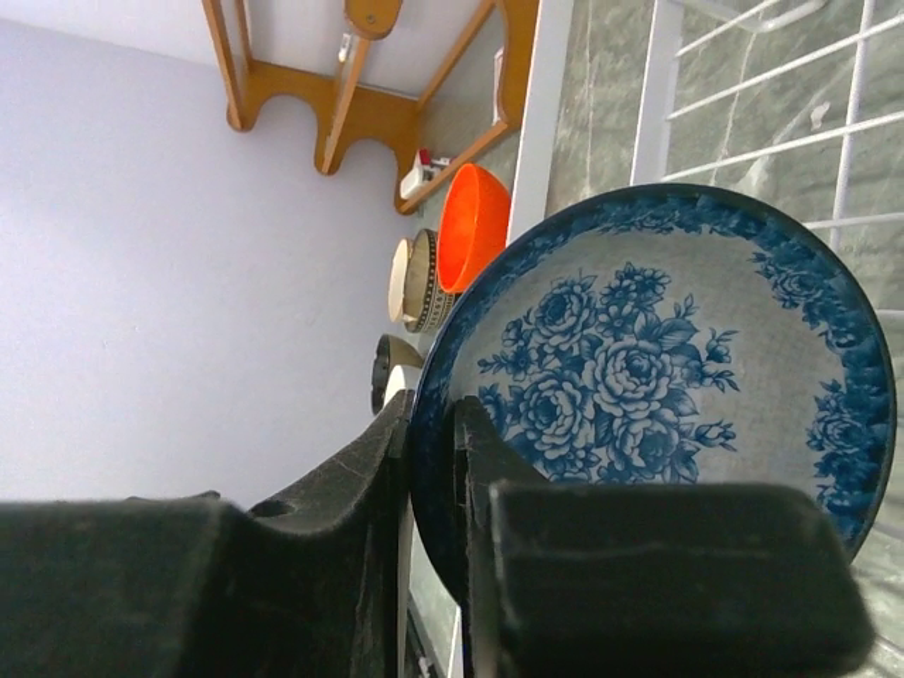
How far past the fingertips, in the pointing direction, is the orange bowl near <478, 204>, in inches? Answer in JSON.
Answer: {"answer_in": 11}
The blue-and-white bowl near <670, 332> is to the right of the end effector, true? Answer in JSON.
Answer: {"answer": true}
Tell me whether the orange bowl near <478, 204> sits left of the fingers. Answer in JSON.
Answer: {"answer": false}
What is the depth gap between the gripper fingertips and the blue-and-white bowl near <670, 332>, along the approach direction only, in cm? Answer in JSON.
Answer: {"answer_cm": 2}
